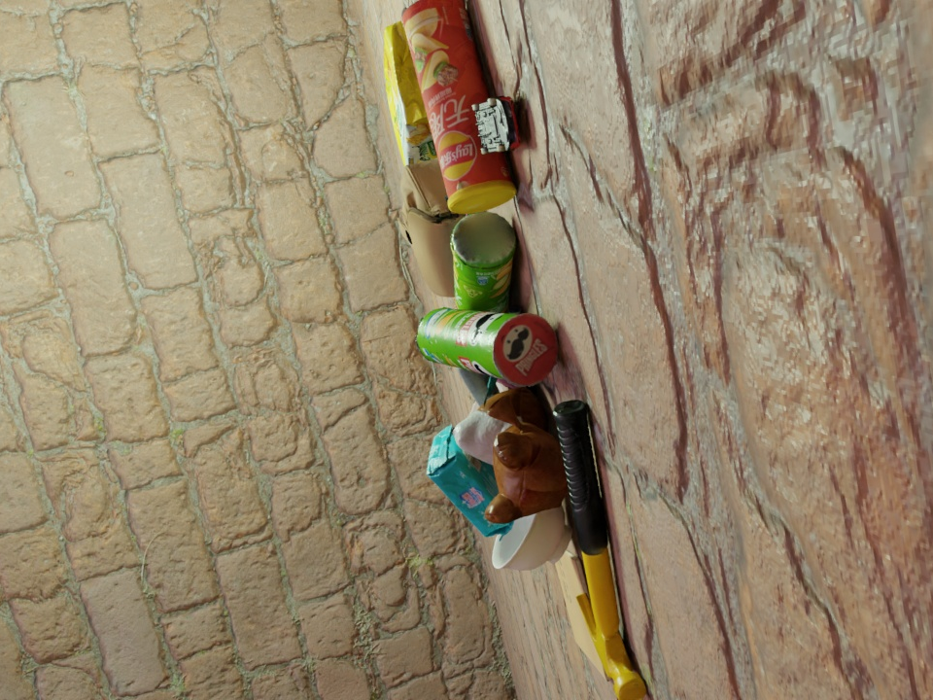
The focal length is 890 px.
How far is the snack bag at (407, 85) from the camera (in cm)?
136.2
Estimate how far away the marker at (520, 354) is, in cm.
107.3
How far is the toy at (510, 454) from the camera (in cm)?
102.5
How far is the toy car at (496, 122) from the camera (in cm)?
81.8
